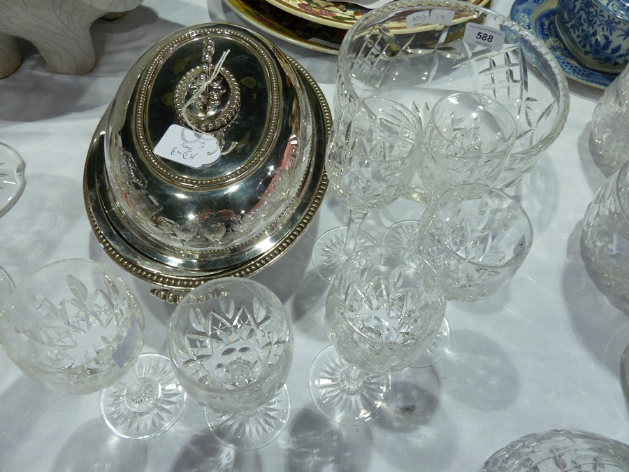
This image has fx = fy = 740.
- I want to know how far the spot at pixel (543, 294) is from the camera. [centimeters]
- 61.5 centimeters
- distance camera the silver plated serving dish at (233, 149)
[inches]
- 23.1 inches
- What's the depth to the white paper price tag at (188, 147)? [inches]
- 22.9 inches
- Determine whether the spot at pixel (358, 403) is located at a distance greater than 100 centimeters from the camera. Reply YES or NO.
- NO
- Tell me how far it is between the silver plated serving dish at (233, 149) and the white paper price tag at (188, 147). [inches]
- 1.4 inches
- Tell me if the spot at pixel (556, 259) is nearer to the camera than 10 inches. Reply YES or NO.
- NO
